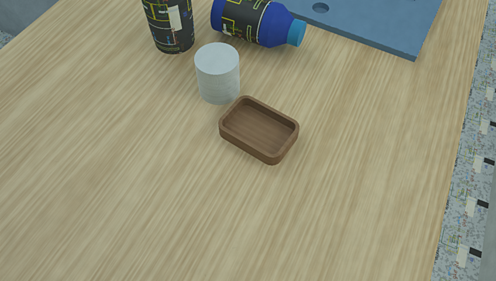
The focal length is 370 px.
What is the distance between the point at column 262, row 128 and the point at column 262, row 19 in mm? 129
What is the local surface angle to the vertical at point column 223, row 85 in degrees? 0
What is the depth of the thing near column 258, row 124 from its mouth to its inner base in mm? 12
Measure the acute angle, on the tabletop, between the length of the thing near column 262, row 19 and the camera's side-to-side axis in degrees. 26
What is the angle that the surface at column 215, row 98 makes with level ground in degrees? 90
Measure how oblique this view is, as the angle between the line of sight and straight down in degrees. 33
